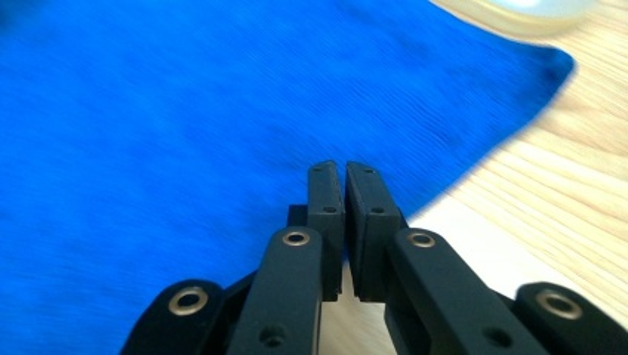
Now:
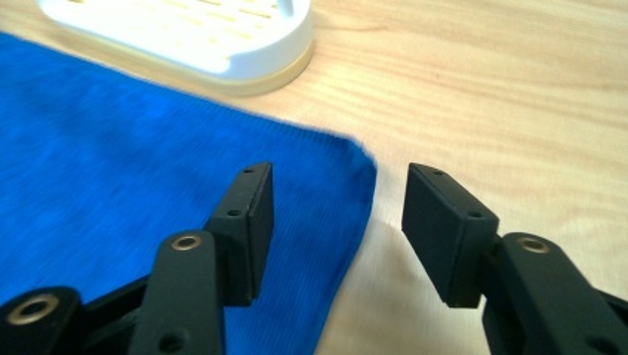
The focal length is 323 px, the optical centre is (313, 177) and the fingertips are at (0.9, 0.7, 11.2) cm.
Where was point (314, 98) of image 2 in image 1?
[588, 52]
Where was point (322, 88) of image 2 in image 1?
[594, 46]
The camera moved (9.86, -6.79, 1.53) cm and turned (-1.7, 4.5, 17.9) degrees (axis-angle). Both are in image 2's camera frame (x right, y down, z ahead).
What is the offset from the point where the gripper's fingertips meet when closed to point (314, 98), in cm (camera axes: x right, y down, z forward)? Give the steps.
In image 1: (588, 52)
Lens distortion: small
With the camera's turn undone = (588, 52) rotated by (1.7, -4.5, -17.9) degrees = (501, -24)
Disparity in x = 501 − 314 = 187 px
Pixels from centre = 501 − 313 = 188 px
Depth = (focal length × move right − pixels from centre × move ahead) / disparity = (323 × 9.86 − 188 × 1.53) / 187 = (3184.78 − 287.64) / 187 = 2897.14 / 187 = 15.5 cm
Right of the camera = (x − centre x) × depth / focal length = (314 − 313) × 15.5 / 323 = 0.0 cm
Down from the camera = (y − centre y) × depth / focal length = (98 − 177) × 15.5 / 323 = -3.8 cm
Offset = (right, down, depth) − fingertips = (0.0, -3.8, 15.5) − (0.9, 0.7, 11.2) = (-0.9, -4.5, 4.3) cm
Between the fingers? no
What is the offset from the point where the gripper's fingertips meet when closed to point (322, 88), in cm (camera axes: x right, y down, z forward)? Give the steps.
In image 1: (594, 46)
Lens distortion: small
With the camera's turn undone = (594, 46) rotated by (1.7, -4.5, -17.9) degrees = (505, -31)
Disparity in x = 505 − 322 = 183 px
Pixels from centre = 505 − 313 = 192 px
Depth = (focal length × move right − pixels from centre × move ahead) / disparity = (323 × 9.86 − 192 × 1.53) / 183 = (3184.78 − 293.76) / 183 = 2891.02 / 183 = 15.8 cm
Right of the camera = (x − centre x) × depth / focal length = (322 − 313) × 15.8 / 323 = 0.4 cm
Down from the camera = (y − centre y) × depth / focal length = (88 − 177) × 15.8 / 323 = -4.4 cm
Offset = (right, down, depth) − fingertips = (0.4, -4.4, 15.8) − (0.9, 0.7, 11.2) = (-0.5, -5.1, 4.6) cm
Between the fingers? no
